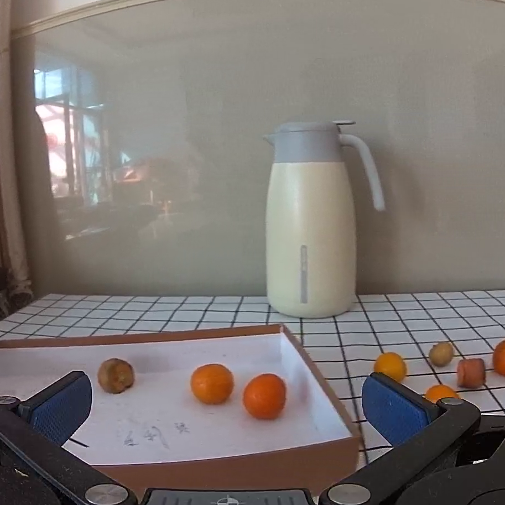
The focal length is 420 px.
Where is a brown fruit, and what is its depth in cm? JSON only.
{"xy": [115, 373], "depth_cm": 39.1}
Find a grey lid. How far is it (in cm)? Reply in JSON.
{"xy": [308, 144], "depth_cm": 53.4}
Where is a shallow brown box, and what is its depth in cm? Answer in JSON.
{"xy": [330, 395], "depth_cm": 30.0}
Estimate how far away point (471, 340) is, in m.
0.456
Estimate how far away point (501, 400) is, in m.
0.322
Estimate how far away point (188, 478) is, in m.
0.230
